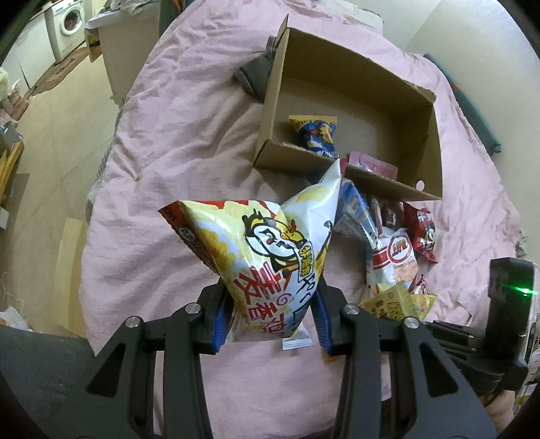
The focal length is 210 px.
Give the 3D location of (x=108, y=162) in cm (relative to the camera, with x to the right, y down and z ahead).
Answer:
(-22.0, -7.4, 21.1)

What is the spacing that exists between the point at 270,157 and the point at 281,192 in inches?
2.02

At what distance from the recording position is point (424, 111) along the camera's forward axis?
0.853 ft

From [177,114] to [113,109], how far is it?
95.1 centimetres

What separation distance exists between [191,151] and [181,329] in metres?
0.223

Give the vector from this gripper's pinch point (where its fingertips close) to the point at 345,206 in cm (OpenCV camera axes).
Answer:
(7.7, -4.6, 7.4)

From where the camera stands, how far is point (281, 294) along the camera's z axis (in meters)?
0.078

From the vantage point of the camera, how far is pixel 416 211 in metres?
0.263

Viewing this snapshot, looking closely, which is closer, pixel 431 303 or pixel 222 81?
pixel 431 303

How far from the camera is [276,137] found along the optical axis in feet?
0.909

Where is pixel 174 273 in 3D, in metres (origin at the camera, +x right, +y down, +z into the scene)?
(-0.096, 0.056, 0.187)

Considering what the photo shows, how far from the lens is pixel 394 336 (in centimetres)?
5.9

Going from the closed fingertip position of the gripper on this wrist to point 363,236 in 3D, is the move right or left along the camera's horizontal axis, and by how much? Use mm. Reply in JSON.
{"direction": "right", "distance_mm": 93}

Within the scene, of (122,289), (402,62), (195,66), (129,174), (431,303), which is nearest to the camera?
(122,289)

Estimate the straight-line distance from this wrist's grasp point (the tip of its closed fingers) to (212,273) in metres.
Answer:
0.094

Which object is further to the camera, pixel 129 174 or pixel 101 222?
pixel 129 174

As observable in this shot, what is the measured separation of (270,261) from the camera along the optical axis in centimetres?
7.4

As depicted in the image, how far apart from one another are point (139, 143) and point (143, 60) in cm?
59.8

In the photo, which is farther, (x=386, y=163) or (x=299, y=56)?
(x=386, y=163)

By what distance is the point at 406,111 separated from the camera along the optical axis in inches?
11.51

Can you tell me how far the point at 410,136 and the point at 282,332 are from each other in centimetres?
39.1

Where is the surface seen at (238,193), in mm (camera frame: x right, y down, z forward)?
(-37, -27, 234)

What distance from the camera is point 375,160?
0.308m

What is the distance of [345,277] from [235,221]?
20.6cm

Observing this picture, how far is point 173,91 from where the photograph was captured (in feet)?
0.856

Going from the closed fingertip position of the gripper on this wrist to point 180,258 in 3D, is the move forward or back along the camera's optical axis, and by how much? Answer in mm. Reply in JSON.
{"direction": "forward", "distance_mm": 63}

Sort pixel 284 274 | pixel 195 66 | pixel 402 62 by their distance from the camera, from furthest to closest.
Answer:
pixel 402 62, pixel 195 66, pixel 284 274
